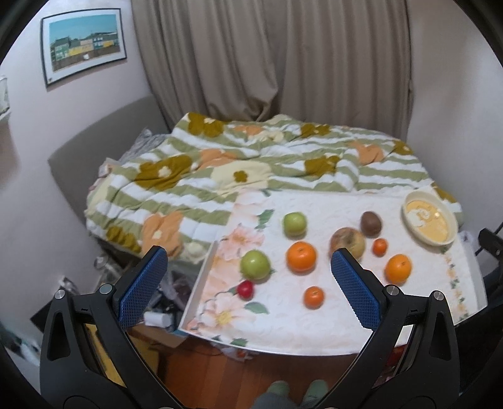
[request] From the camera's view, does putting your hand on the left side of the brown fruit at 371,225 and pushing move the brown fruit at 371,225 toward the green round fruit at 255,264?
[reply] no
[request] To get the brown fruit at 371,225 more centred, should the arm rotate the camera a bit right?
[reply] yes
